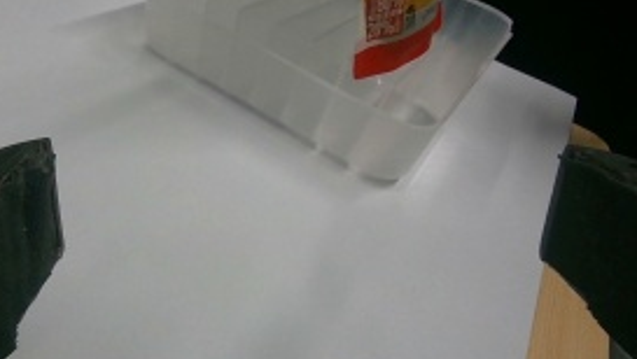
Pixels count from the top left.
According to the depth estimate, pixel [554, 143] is 447 mm from the camera.
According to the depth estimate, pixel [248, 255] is 250 mm from the camera.
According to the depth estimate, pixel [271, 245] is 260 mm from the camera.
